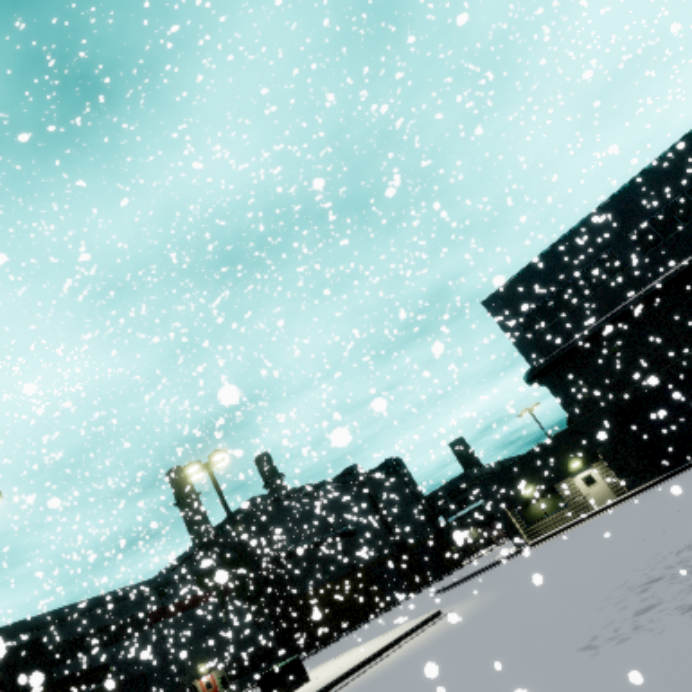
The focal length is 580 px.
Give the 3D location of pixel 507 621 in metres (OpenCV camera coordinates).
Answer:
(3.60, 6.37, 13.72)

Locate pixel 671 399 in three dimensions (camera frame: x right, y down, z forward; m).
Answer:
(18.34, 3.24, 36.45)

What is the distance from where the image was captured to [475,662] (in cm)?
1081

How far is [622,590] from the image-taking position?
10.6m

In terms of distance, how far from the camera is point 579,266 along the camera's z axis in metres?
39.2

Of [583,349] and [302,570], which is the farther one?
[302,570]

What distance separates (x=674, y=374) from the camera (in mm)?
36304

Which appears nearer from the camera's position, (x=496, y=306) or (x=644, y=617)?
(x=644, y=617)

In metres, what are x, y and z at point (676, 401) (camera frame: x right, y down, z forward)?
(18.56, 3.33, 36.32)

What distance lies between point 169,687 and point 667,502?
122ft

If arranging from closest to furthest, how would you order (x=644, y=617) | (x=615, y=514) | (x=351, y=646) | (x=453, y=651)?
(x=644, y=617), (x=453, y=651), (x=615, y=514), (x=351, y=646)

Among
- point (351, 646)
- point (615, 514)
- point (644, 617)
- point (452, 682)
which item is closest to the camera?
point (644, 617)

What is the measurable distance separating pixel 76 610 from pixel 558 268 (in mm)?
41414

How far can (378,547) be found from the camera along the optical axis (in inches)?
2766

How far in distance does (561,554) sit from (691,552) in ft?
43.4

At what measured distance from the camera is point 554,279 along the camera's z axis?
4000cm

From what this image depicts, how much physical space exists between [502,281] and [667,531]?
35.8 feet

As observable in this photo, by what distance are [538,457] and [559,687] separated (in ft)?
114

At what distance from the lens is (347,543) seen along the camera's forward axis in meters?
65.9

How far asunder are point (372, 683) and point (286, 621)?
1865 inches

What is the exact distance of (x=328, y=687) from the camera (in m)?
17.0

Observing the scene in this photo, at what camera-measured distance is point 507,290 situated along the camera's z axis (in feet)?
137

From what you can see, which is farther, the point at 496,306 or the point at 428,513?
the point at 428,513
